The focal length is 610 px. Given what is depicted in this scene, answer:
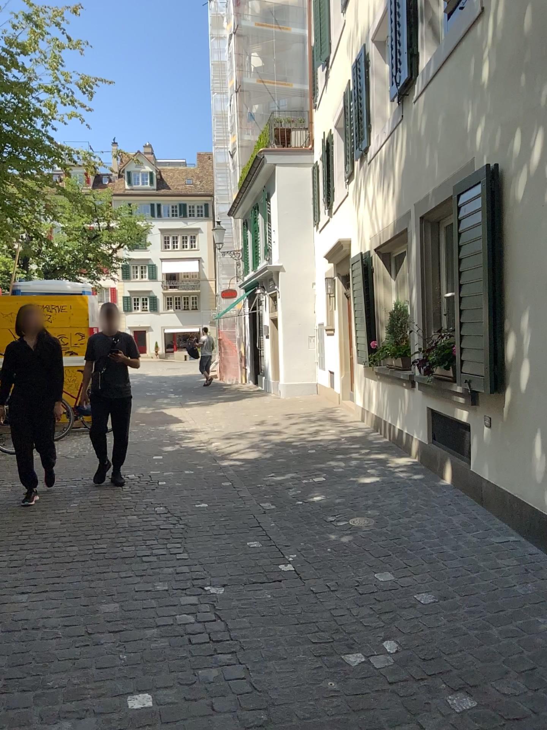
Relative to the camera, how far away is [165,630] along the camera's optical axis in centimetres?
281

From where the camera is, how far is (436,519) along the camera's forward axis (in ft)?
14.1

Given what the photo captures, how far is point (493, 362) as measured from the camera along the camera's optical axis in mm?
4191

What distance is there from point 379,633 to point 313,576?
74 centimetres

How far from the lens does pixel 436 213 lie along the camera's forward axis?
4992 millimetres

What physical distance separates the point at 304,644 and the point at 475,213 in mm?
3023

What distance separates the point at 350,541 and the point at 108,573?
154 cm

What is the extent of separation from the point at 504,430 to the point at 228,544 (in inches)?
80.4

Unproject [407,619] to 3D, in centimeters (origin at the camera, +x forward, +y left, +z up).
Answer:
(289, -63, -122)

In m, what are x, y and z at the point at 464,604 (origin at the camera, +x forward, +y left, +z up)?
(2.99, -0.94, -1.19)

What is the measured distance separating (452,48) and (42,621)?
15.9ft

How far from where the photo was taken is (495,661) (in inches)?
98.0

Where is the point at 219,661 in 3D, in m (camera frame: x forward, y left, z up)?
(2.53, 0.23, -1.25)

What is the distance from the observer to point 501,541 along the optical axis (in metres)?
3.76

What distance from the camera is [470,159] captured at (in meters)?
4.37

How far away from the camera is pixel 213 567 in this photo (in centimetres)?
363

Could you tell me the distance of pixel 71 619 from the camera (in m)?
2.93
